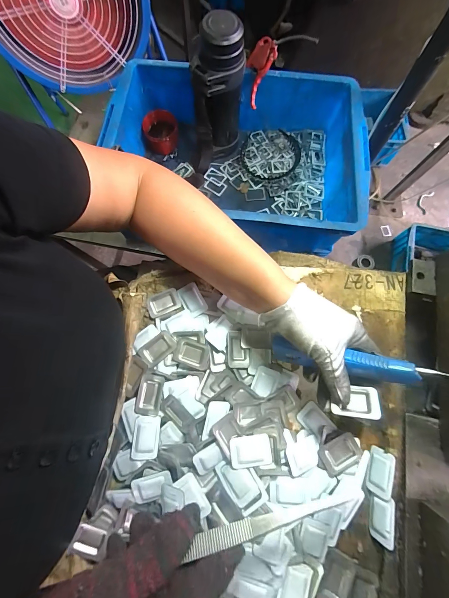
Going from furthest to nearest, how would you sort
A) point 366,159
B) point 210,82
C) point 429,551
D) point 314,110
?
point 314,110, point 366,159, point 210,82, point 429,551

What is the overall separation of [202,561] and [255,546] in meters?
0.09

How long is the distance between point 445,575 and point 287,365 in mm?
193

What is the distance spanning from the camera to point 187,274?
35.0 centimetres

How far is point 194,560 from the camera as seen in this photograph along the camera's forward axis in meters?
0.24

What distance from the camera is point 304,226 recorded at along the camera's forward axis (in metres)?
0.48

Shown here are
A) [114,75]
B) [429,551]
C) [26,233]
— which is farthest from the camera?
[114,75]

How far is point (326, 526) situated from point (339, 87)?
2.313ft

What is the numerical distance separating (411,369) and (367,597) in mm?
220

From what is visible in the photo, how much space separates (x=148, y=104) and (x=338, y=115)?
439 mm

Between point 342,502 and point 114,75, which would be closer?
point 342,502

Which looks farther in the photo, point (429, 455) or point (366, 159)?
point (366, 159)

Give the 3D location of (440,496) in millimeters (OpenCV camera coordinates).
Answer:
(203, 179, 300)

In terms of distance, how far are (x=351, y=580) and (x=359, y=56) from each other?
1543 mm

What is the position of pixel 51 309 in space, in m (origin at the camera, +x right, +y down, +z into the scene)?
(-0.129, 0.004, 0.213)

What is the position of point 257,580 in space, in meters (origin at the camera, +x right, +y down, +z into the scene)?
(0.030, 0.249, 0.302)

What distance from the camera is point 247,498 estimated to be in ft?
1.00

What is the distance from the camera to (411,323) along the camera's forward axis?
386 mm

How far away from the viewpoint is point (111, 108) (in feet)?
1.66

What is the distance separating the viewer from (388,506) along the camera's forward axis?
0.30 m

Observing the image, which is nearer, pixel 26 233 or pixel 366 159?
pixel 26 233

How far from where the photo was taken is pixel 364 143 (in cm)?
49.5

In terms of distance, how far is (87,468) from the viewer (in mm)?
255
